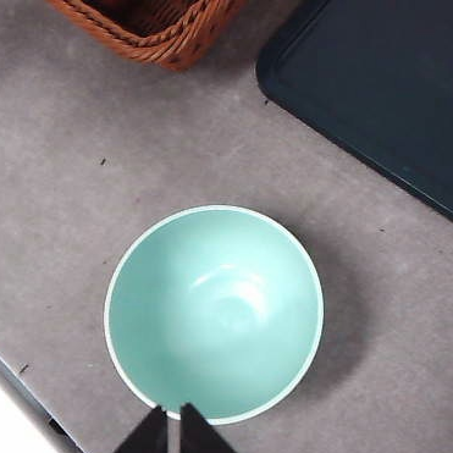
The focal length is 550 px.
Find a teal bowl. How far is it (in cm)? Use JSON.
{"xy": [214, 308], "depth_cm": 34.5}
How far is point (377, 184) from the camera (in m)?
0.34
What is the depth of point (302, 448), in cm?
31.8
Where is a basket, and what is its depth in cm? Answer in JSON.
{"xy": [170, 33], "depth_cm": 33.5}
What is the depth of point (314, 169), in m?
0.36
